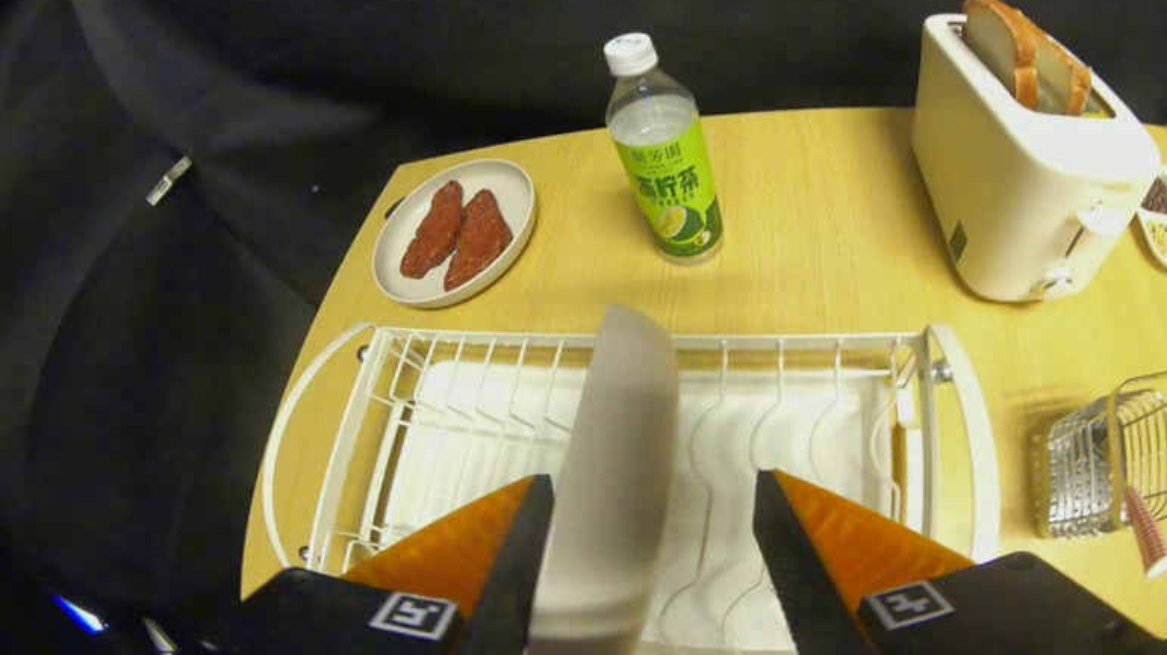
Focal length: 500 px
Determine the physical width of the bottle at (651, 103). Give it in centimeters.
5.5 cm

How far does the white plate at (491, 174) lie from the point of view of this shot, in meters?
0.517 m

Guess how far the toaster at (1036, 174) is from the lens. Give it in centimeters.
20.6 cm

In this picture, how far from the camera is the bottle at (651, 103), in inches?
11.1 in

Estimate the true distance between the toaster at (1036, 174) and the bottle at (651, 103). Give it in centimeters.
23.1 cm

